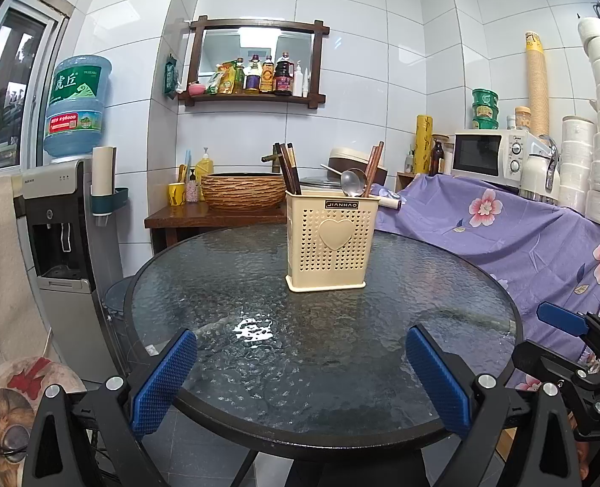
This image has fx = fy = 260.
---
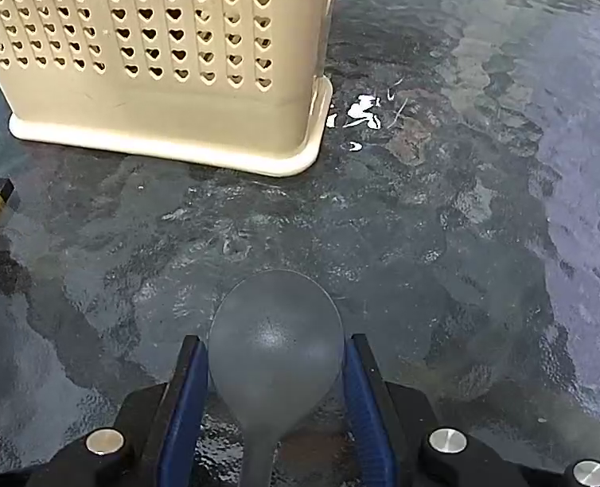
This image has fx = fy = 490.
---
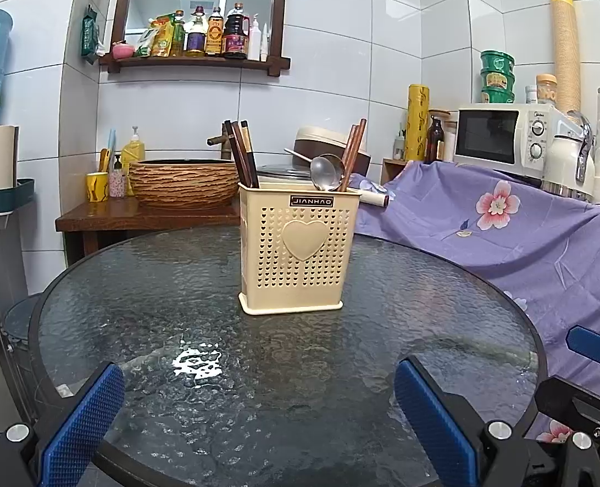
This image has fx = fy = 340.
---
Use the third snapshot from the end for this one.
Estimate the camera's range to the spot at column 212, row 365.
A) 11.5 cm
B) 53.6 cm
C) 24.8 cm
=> C)
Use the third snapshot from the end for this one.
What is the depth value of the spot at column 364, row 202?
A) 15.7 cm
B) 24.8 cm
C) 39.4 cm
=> C)
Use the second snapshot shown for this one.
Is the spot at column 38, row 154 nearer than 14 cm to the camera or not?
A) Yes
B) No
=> B)
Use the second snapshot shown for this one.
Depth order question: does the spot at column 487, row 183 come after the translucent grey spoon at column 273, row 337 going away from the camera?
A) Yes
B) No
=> A)
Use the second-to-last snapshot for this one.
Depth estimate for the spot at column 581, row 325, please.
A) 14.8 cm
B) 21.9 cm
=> A)
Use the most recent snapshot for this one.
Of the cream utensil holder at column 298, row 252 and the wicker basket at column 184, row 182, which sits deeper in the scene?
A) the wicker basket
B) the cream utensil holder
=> A)
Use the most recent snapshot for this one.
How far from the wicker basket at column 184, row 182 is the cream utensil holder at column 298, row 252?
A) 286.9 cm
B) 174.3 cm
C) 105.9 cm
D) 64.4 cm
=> D)
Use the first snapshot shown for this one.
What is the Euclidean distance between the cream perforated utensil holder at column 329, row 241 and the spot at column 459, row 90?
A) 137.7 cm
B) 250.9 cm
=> A)
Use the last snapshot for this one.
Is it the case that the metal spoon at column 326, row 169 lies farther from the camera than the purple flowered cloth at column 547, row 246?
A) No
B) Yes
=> A)
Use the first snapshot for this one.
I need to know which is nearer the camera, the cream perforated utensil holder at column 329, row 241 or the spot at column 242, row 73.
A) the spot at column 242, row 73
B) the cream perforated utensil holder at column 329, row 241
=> B)
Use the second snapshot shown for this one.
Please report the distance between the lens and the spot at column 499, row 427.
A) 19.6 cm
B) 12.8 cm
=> B)
